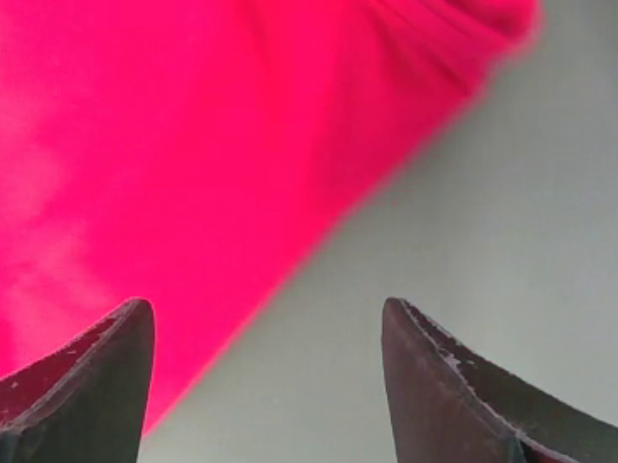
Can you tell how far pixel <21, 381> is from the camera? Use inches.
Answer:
3.7
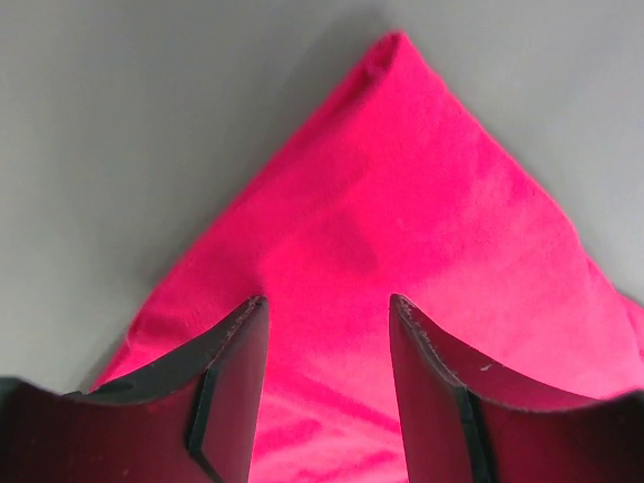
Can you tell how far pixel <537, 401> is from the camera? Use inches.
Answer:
2.5
